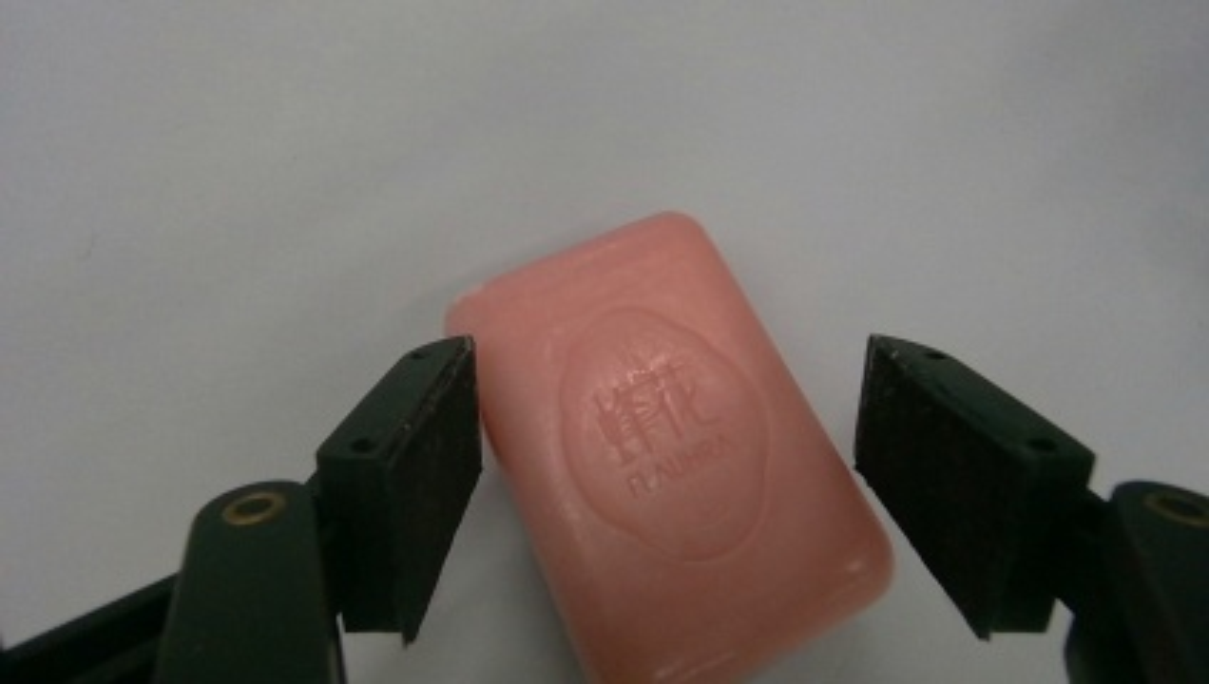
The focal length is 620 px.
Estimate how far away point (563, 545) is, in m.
0.096
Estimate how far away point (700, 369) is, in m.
0.104
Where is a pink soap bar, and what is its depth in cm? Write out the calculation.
Location: (711, 545)
Edges: (523, 518), (804, 399)
Size in the image = √((804 − 523)² + (518 − 399)²) = 305 px
True size ≈ 5.1 cm
Depth = focal length × true size / size in the image = 620 × 5.1 / 305 = 10.4 cm
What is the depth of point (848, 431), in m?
0.129
